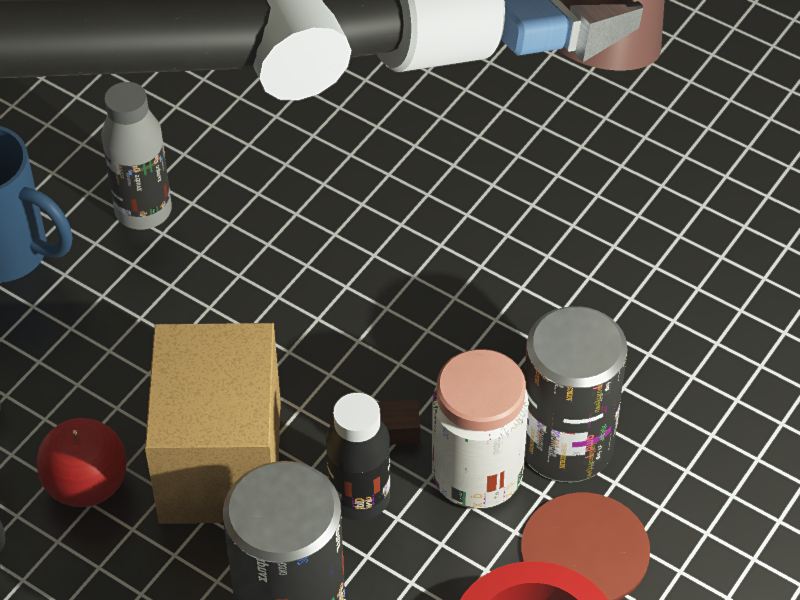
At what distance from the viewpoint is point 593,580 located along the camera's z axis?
1398 millimetres

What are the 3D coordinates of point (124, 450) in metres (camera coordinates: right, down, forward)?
(-0.188, 0.103, 1.429)

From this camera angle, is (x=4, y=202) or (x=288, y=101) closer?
(x=4, y=202)

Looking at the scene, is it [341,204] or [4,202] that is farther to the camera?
[341,204]

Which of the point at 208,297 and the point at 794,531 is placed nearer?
the point at 794,531

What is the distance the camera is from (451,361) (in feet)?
4.524

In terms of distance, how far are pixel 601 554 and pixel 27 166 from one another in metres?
0.492

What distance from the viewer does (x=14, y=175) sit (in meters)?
1.555

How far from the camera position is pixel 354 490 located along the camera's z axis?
1.402 m

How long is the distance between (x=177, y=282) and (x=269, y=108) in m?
0.186

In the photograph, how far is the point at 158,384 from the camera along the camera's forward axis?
54.58 inches

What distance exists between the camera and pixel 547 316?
138.5 centimetres

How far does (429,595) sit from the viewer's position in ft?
4.582

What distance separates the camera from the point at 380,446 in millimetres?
1378

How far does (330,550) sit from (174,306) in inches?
12.00

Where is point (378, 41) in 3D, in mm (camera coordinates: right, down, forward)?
(-14, -163, 1322)

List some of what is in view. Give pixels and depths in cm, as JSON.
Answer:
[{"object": "coaster", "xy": [590, 541], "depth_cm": 141.7}, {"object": "can", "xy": [284, 534], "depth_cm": 129.8}]

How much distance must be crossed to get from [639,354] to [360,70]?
350mm
